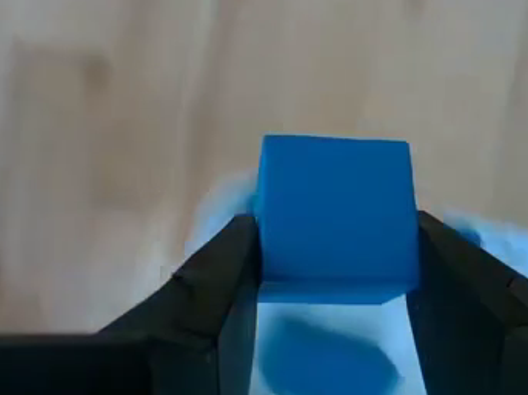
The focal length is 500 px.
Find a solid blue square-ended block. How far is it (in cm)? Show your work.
Position in the image: (336, 208)
Opposite edges: (257, 219), (416, 219)
Apparent span = 416 - 257 = 159 px
Physical span ≈ 3.0 cm
Depth = focal length · physical span / apparent span = 500 · 3.0 / 159 = 9.4 cm
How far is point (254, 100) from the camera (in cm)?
26.4
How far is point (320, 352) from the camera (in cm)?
25.8
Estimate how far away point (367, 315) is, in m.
0.274
